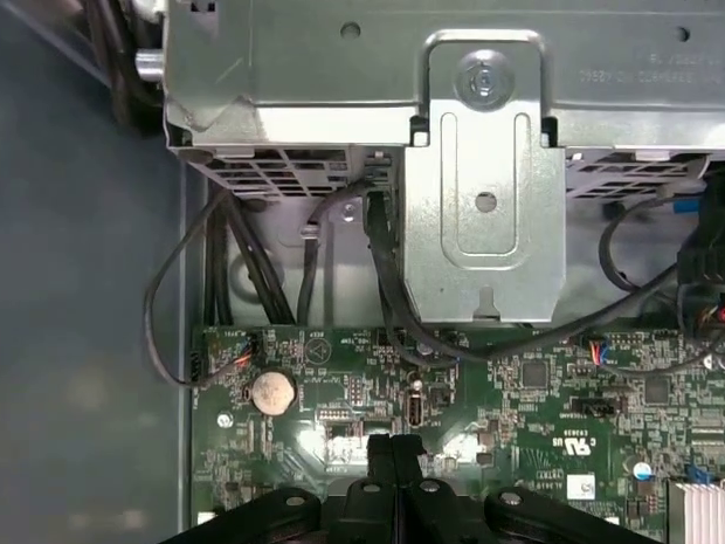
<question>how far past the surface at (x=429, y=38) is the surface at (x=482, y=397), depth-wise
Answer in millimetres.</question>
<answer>78 millimeters</answer>
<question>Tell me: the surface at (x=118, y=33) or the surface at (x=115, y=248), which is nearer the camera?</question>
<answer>The surface at (x=118, y=33)</answer>
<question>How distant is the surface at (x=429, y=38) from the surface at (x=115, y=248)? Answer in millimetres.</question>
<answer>122 millimeters</answer>
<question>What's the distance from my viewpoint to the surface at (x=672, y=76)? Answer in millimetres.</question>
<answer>139 millimeters</answer>
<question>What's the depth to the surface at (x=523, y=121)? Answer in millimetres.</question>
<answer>139 millimeters</answer>
